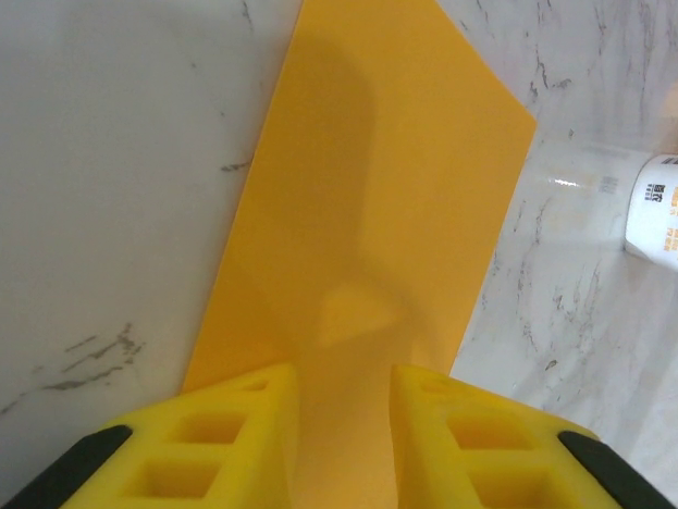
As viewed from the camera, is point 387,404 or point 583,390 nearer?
point 387,404

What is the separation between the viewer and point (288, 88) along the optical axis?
72 millimetres

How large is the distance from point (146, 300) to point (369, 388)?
0.068 meters

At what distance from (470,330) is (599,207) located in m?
0.112

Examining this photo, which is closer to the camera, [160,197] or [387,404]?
[160,197]

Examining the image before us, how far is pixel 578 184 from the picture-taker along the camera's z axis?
0.178 meters

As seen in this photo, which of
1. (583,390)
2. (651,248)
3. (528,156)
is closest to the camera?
(528,156)

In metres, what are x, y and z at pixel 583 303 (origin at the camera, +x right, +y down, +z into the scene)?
(0.138, 0.028, 0.237)

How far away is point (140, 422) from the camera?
0.066 meters

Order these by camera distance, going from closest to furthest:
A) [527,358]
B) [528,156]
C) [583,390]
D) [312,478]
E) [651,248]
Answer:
[312,478] → [528,156] → [527,358] → [651,248] → [583,390]

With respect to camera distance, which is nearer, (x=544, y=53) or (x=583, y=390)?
(x=544, y=53)

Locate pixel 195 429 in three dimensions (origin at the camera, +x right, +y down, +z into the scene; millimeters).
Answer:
(-24, 29, 71)

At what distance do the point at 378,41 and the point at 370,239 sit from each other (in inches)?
1.60

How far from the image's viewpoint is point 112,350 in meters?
0.065

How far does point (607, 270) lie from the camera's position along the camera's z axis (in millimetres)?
252

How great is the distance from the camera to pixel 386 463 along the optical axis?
13.5cm

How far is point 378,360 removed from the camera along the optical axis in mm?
113

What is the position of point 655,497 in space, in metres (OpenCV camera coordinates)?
(0.038, 0.029, 0.050)

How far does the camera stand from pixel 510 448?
6.8cm

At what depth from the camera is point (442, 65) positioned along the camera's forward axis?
0.318 feet

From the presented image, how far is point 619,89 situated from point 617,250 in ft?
0.368

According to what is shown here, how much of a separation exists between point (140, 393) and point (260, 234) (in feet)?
0.108

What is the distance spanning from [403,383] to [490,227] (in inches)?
2.84
